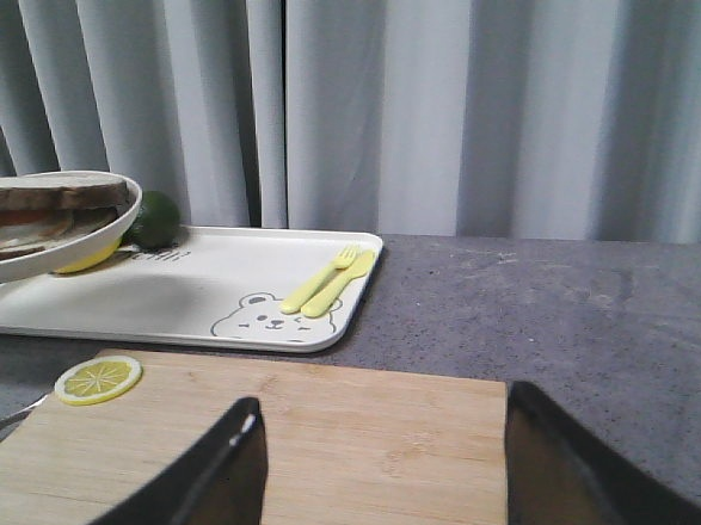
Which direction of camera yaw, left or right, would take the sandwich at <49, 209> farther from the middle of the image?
right
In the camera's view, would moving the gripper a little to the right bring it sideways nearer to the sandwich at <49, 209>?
no
